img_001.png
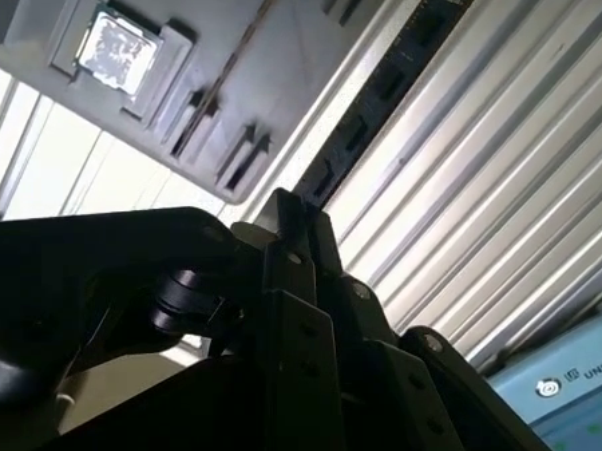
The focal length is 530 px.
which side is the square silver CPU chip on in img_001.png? left
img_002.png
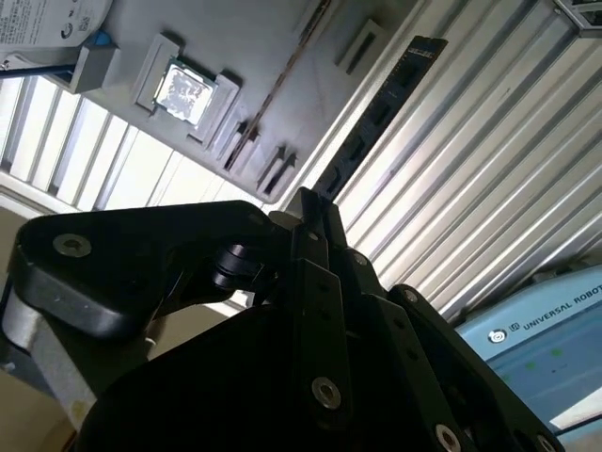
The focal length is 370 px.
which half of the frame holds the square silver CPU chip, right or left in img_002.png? left
